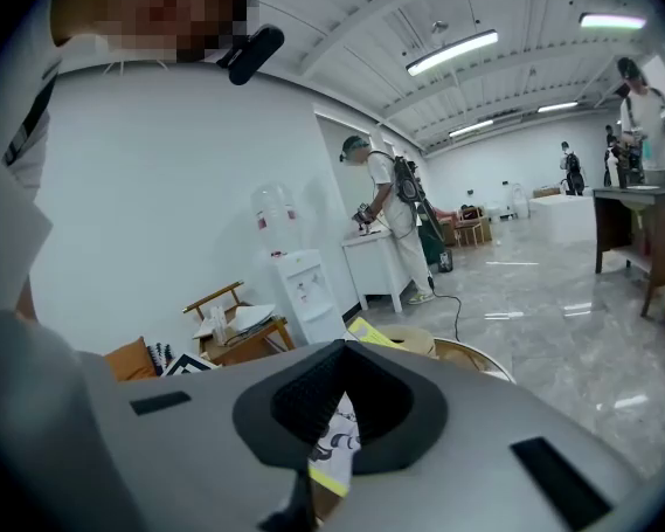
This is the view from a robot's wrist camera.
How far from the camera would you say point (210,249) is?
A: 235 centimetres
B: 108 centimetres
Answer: B: 108 centimetres
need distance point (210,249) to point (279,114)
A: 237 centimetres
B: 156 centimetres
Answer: B: 156 centimetres
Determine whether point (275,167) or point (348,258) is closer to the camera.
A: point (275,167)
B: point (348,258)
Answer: A: point (275,167)
